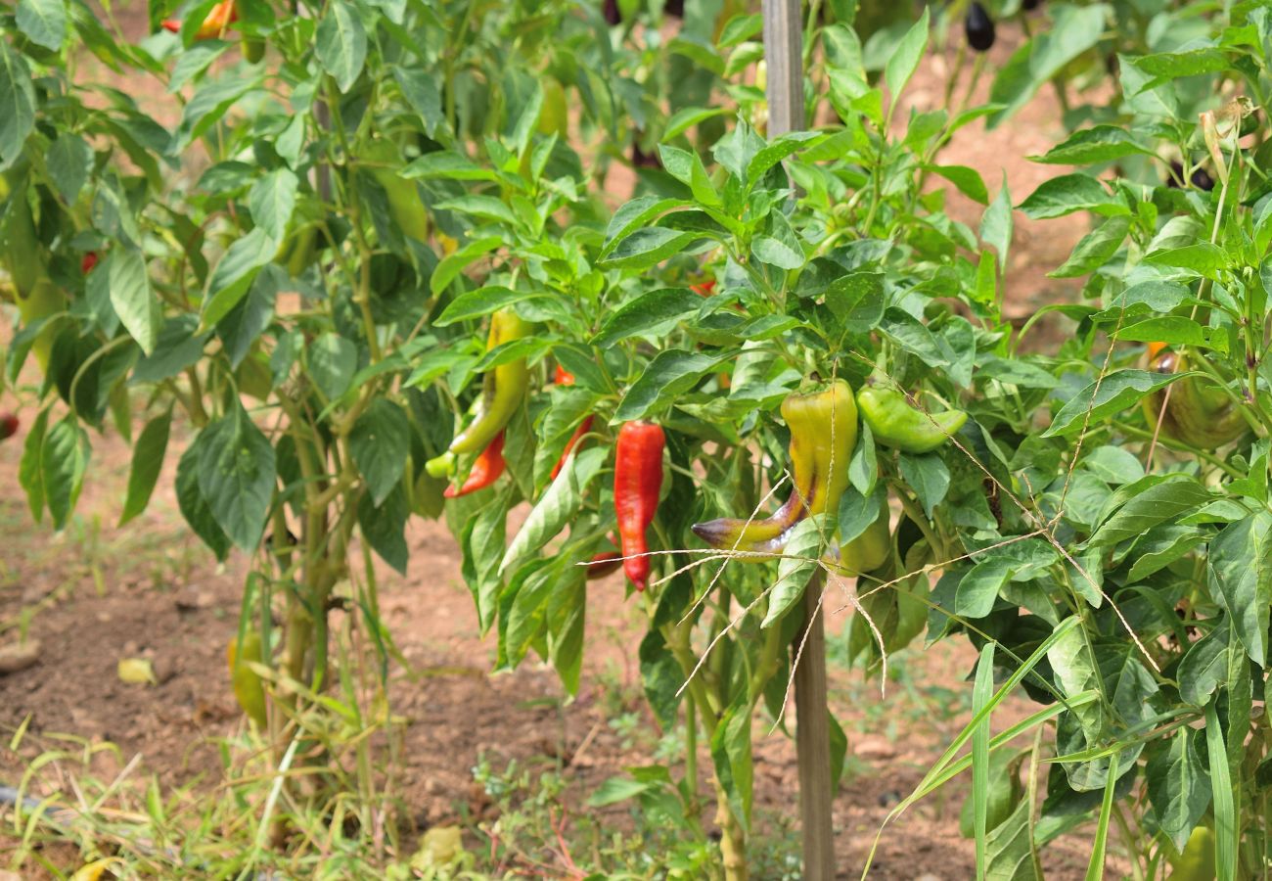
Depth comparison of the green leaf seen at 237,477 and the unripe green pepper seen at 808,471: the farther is the green leaf.
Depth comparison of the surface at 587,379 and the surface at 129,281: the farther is the surface at 129,281.
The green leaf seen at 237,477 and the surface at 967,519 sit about 66 cm from each other.
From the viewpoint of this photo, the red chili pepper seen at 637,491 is 142 cm away.
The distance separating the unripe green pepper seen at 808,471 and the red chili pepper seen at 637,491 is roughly 14 cm.
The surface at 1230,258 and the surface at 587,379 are 43 cm apart.
